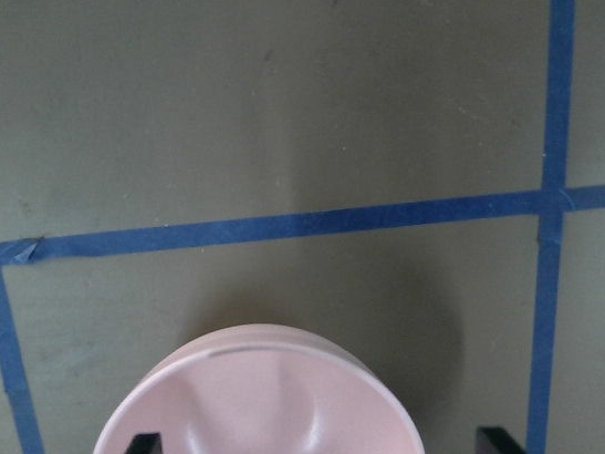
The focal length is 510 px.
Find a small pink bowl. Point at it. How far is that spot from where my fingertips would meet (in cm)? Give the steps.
Where the fingertips would meet: at (315, 441), depth ≈ 16.0 cm
Small pink bowl: at (279, 426), depth ≈ 23.0 cm
Ahead = object depth − fingertip depth = 23.0 − 16.0 = 7.0 cm
Right of the fingertips ≈ -1.1 cm
Down from the fingertips ≈ 1.9 cm
Straight-line distance = √(ahead² + right² + down²) = √(7.0² + (-1.1)² + 1.9²) = 7.3 cm
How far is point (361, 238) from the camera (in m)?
0.213
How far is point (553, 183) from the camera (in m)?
0.210
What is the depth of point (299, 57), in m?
0.193
